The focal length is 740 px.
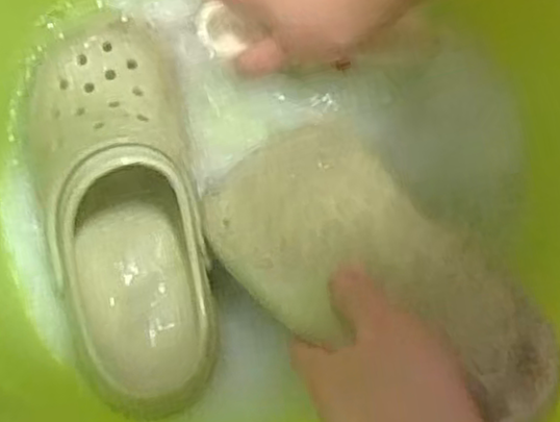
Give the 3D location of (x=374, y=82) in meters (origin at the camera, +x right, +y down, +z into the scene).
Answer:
(0.067, -0.091, 0.525)

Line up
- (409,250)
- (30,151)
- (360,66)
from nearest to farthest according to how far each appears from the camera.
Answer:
(409,250) → (30,151) → (360,66)

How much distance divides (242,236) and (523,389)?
6.92 inches

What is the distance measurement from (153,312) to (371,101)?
0.694ft

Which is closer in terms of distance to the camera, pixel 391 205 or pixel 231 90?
pixel 391 205

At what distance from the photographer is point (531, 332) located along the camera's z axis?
0.331 meters

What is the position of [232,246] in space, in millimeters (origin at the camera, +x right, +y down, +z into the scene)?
(-27, 20, 424)

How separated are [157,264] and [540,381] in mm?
248

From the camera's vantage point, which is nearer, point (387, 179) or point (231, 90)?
point (387, 179)

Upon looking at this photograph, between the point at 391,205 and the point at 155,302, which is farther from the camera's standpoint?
the point at 155,302

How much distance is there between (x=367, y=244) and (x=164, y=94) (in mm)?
181

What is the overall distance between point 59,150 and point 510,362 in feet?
0.965

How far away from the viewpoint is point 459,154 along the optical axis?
48.5 cm

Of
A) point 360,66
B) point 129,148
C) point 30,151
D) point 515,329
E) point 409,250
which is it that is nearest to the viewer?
point 515,329

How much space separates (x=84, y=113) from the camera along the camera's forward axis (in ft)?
1.526

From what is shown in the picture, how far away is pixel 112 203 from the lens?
0.490m

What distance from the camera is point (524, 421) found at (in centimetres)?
32.0

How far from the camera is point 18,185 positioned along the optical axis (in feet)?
1.570

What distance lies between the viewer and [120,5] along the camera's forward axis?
1.610 ft

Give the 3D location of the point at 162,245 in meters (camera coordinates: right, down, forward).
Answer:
(-0.077, 0.023, 0.482)

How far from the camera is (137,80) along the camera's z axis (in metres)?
0.482

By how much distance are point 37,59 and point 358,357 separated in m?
0.311

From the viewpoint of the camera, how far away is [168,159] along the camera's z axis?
1.416 ft
